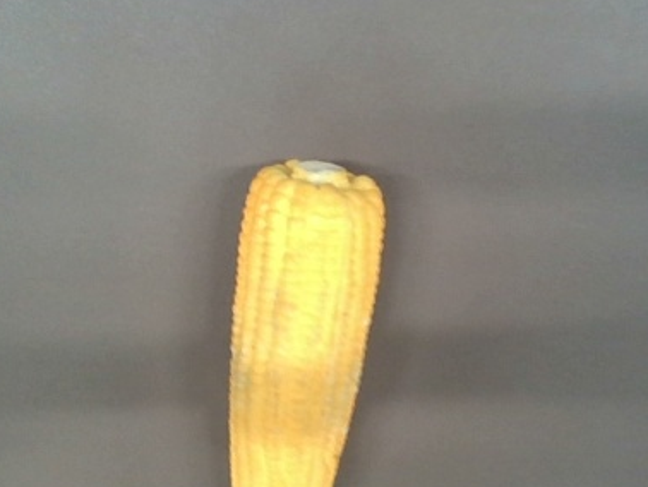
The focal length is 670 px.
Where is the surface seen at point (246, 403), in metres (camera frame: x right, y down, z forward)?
(-0.029, 0.059, 0.243)

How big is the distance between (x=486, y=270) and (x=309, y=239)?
0.09 m

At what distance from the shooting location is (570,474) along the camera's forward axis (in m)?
0.29

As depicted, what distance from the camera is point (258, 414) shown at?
24.0 cm

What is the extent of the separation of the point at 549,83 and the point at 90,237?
18.6cm

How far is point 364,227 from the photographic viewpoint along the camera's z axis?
0.23 m

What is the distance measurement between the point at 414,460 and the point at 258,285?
0.405ft

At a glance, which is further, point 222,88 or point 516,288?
point 516,288

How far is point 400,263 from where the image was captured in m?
0.27

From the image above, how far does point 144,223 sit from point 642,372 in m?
0.22

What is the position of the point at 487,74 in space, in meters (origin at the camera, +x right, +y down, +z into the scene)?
(0.060, -0.062, 0.248)

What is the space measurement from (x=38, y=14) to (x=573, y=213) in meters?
0.21

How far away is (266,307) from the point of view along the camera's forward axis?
0.23 m

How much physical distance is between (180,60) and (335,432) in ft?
0.49

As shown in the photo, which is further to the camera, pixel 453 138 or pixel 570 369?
pixel 570 369

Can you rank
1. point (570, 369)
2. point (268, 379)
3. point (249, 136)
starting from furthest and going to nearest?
point (570, 369)
point (249, 136)
point (268, 379)

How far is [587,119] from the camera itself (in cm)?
25.2

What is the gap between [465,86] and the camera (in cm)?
24.9

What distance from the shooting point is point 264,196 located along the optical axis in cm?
22.6

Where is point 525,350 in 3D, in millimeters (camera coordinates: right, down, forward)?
(86, 46, 279)

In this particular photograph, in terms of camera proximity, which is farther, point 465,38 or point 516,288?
point 516,288

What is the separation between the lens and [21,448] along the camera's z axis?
0.961 ft

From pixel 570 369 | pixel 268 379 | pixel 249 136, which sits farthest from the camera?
pixel 570 369
